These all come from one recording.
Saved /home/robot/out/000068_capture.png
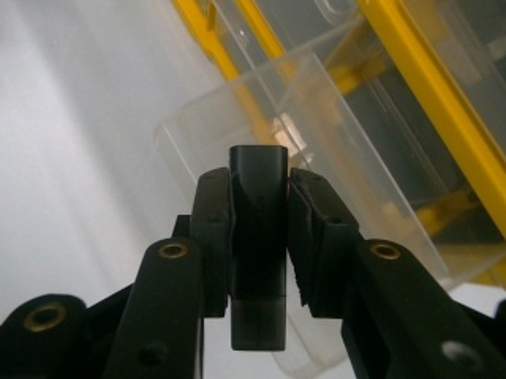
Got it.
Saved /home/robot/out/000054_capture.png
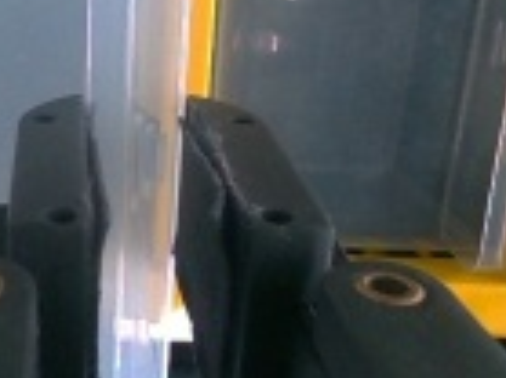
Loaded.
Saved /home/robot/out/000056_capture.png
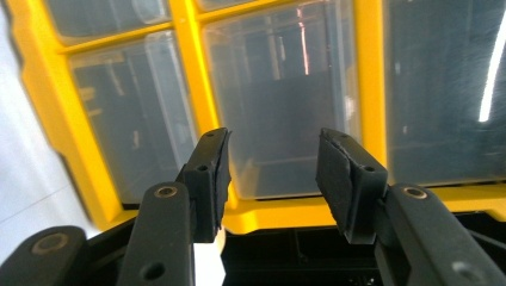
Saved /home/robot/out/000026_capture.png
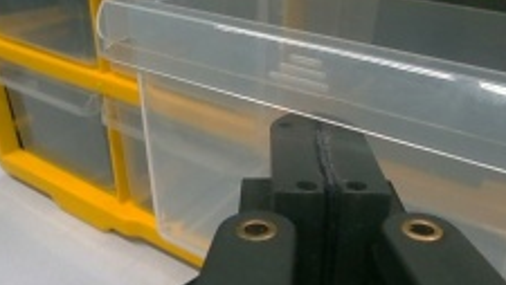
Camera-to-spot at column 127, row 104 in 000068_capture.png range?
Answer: The distance from the camera to the spot at column 127, row 104 in 000068_capture.png is 33.0 centimeters.
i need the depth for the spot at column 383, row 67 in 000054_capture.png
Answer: The depth at the spot at column 383, row 67 in 000054_capture.png is 21.3 centimeters.
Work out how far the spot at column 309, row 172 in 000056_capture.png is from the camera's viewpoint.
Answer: Seen from the camera, the spot at column 309, row 172 in 000056_capture.png lies at a depth of 16.2 centimeters.
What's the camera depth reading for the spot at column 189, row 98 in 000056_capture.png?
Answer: The estimated depth of the spot at column 189, row 98 in 000056_capture.png from the camera is 15.6 centimeters.
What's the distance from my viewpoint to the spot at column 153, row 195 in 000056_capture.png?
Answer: Along the camera's viewing axis, the spot at column 153, row 195 in 000056_capture.png is 6.8 centimeters out.
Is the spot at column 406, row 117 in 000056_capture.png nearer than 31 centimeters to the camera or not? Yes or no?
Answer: Yes.
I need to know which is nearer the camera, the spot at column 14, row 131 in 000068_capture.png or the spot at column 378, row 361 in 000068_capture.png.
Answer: The spot at column 14, row 131 in 000068_capture.png and the spot at column 378, row 361 in 000068_capture.png differ in depth, and the closer of them is the spot at column 378, row 361 in 000068_capture.png.
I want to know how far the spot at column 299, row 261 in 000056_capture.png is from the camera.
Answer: The spot at column 299, row 261 in 000056_capture.png appears at a camera distance of 117.7 centimeters.
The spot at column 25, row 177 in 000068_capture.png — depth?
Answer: The z-distance from the camera to the spot at column 25, row 177 in 000068_capture.png is 30.1 centimeters.
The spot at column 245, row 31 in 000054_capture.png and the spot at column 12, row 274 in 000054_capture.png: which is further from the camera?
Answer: Comparing how far the spot at column 245, row 31 in 000054_capture.png and the spot at column 12, row 274 in 000054_capture.png are from the camera, the farther is the spot at column 245, row 31 in 000054_capture.png.
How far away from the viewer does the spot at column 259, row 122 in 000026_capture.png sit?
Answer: The depth of the spot at column 259, row 122 in 000026_capture.png is 12.7 centimeters.
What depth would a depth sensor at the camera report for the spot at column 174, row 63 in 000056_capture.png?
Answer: The spot at column 174, row 63 in 000056_capture.png is at a depth of 14.9 centimeters.
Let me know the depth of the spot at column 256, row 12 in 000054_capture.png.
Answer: From the lens, the spot at column 256, row 12 in 000054_capture.png is about 20.3 centimeters away.
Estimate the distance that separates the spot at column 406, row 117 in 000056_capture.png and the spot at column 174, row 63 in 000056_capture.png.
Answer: The distance of the spot at column 406, row 117 in 000056_capture.png from the spot at column 174, row 63 in 000056_capture.png is about 13.4 centimeters.
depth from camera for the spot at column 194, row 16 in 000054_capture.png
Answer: Seen from the camera, the spot at column 194, row 16 in 000054_capture.png lies at a depth of 19.3 centimeters.
